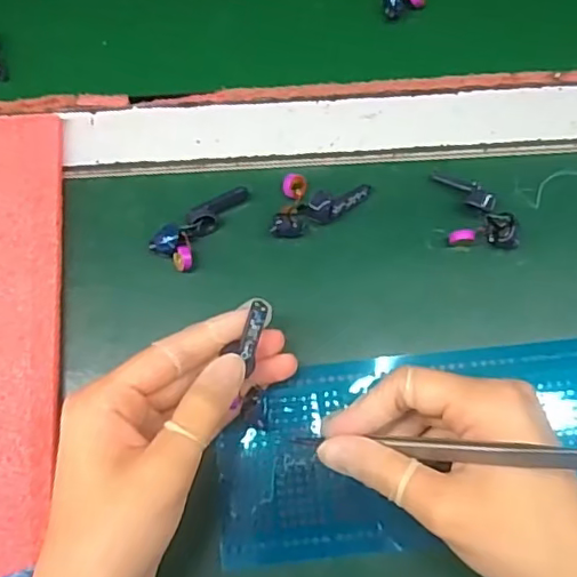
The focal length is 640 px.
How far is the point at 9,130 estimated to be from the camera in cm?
33.7

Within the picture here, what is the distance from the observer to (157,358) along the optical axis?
262 millimetres

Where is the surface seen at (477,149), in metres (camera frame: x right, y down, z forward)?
(0.100, -0.074, 0.336)

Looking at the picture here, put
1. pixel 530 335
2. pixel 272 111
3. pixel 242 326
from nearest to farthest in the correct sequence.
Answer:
pixel 242 326 < pixel 530 335 < pixel 272 111

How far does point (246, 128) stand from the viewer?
0.342 metres

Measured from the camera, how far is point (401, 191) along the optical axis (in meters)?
0.329

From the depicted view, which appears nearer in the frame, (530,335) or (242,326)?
(242,326)

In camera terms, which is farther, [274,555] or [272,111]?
[272,111]

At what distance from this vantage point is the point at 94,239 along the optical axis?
1.085ft

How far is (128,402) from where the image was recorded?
0.253 m

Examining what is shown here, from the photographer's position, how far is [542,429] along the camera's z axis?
0.806ft

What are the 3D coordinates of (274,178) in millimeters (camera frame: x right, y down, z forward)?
(-7, -57, 333)

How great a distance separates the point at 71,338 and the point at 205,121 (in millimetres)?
132

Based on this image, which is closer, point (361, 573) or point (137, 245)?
point (361, 573)

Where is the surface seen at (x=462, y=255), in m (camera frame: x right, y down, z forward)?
(0.087, -0.017, 0.320)

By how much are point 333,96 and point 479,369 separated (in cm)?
16.3

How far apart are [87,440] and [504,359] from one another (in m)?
0.191

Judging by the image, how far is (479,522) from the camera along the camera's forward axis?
23.3 centimetres

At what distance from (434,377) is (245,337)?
0.080 meters

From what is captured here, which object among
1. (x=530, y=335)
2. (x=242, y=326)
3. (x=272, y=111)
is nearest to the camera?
(x=242, y=326)

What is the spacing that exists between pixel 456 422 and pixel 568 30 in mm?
468

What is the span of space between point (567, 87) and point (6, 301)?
31.1cm

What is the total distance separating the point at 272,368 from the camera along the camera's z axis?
284 millimetres
